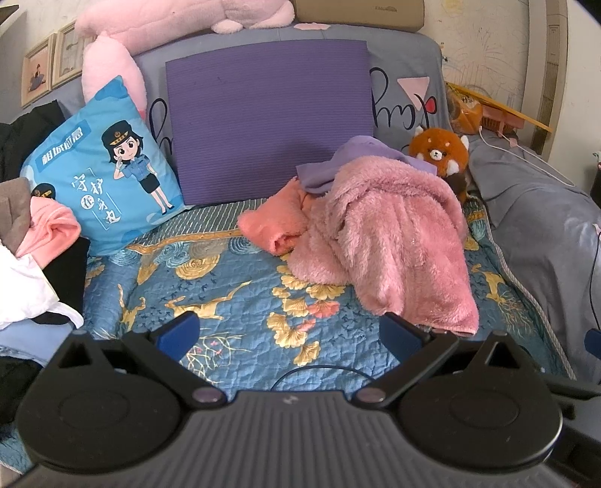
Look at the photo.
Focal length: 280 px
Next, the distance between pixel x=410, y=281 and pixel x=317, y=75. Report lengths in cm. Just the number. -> 50.5
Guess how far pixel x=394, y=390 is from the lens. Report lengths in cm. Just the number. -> 6.0
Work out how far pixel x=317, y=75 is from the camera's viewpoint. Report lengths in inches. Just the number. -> 22.2
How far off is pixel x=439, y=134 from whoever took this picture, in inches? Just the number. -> 20.8
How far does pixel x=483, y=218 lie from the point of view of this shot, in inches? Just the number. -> 20.5
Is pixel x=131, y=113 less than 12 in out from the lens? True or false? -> False
